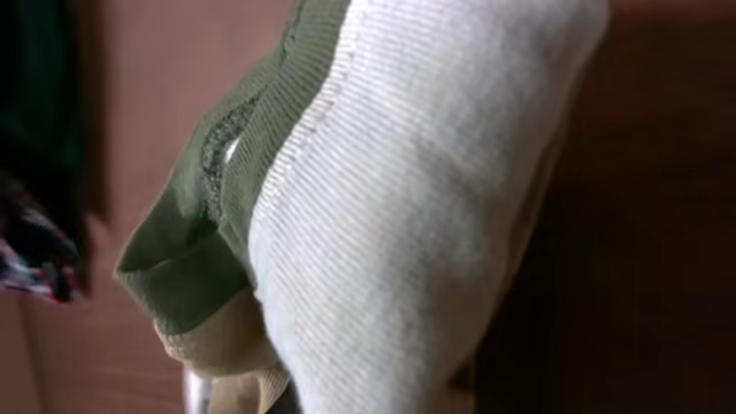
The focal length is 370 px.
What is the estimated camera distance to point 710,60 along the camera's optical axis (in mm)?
69

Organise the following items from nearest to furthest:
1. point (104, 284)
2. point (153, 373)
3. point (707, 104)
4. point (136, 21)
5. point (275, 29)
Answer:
point (707, 104)
point (275, 29)
point (136, 21)
point (153, 373)
point (104, 284)

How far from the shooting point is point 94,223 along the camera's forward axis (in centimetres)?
29.3

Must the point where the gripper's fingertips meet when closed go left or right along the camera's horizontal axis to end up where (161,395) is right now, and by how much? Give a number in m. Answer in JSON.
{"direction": "left", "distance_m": 0.141}

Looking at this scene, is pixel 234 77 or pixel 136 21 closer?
pixel 234 77

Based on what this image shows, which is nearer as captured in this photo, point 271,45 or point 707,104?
point 707,104

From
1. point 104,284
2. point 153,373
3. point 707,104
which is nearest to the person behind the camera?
point 707,104

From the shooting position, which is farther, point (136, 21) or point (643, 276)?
point (136, 21)

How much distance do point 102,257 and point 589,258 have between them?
332 millimetres

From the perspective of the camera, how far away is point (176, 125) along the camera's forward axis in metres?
0.20

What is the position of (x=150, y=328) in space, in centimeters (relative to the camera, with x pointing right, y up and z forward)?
(-14.8, -8.1, 25.0)

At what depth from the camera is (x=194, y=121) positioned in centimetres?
18.3

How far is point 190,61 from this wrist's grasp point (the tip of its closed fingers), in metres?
0.16

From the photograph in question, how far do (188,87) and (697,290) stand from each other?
0.20 meters

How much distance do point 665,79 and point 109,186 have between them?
1.015 feet

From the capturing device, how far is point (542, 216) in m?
0.09

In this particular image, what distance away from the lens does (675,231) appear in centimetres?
7.5

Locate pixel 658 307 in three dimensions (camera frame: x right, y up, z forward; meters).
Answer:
(0.061, -0.021, 0.078)

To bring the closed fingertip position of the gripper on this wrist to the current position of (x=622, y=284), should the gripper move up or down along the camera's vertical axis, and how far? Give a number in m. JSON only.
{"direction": "up", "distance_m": 0.017}

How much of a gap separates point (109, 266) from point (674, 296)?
33.5 centimetres

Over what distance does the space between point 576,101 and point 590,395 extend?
0.226ft

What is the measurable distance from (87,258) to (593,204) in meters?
0.37

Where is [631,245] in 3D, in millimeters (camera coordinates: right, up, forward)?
(57, -8, 80)

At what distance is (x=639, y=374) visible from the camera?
0.08 metres

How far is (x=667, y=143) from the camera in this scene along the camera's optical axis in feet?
0.24

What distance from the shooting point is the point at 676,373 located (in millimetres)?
78

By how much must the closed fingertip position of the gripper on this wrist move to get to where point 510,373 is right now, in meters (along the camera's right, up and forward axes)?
(0.039, -0.010, 0.004)
